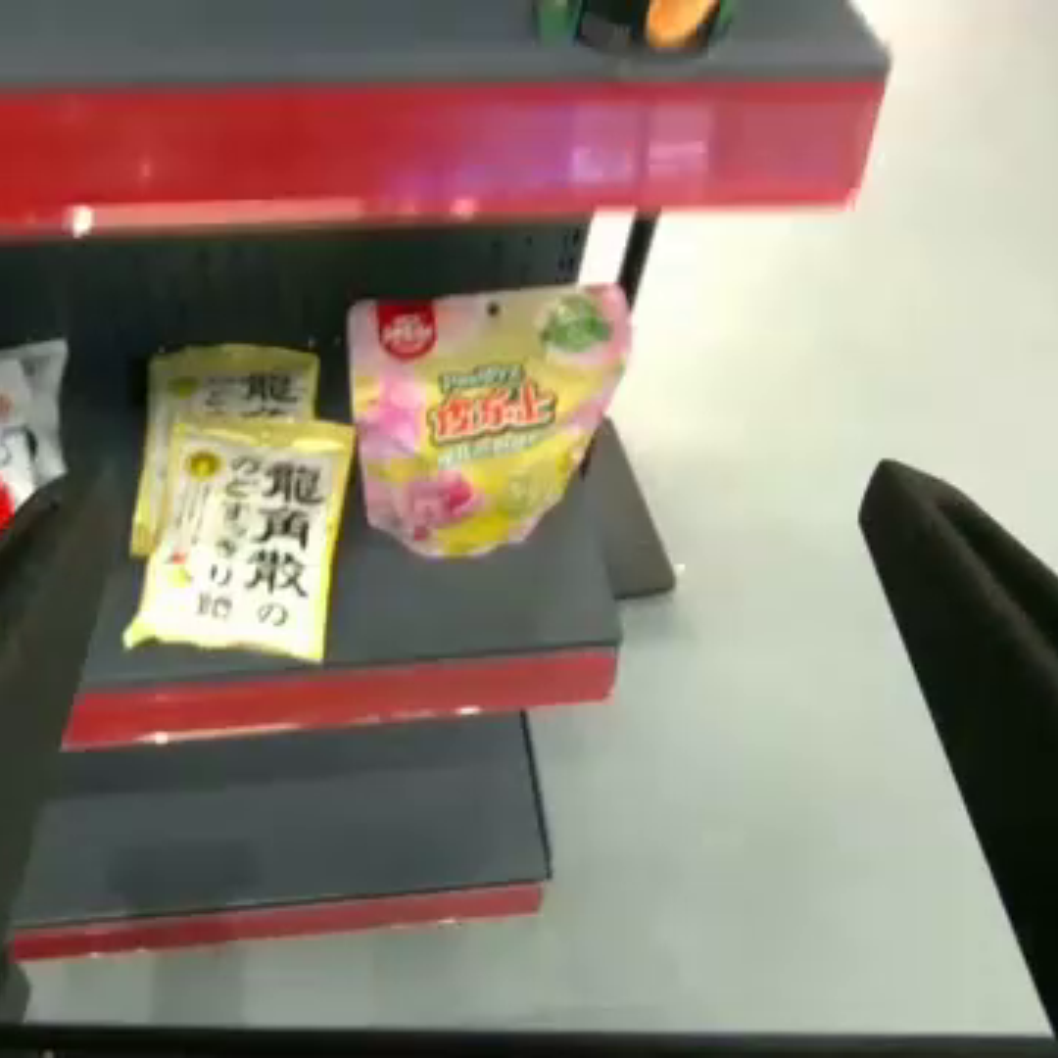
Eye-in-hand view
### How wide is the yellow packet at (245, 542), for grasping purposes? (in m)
0.118

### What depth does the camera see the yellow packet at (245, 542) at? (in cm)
65.6

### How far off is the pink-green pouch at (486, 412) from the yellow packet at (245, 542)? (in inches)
7.4

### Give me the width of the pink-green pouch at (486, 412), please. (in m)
0.162

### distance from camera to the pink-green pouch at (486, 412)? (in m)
0.591

